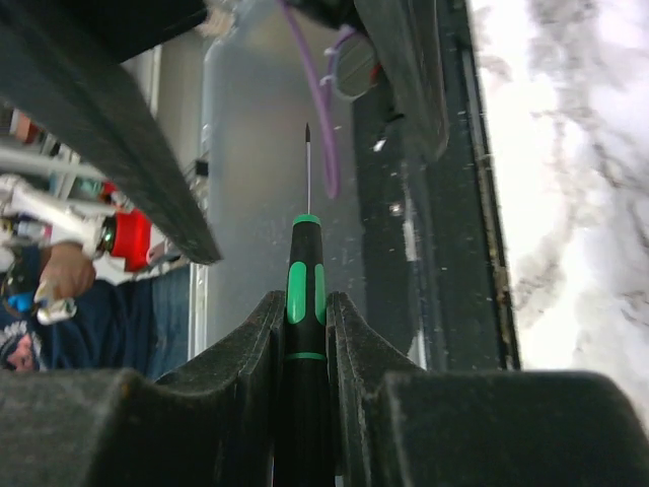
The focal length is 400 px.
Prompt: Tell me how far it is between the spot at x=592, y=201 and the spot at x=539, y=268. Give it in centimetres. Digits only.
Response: 5.1

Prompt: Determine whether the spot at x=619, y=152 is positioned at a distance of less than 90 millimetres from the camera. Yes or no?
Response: No.

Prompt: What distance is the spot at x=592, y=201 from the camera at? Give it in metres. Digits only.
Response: 0.237

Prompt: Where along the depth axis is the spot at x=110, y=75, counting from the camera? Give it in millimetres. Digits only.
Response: 112

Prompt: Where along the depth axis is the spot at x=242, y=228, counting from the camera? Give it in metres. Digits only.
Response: 0.604

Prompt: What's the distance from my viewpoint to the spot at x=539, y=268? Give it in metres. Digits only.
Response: 0.256

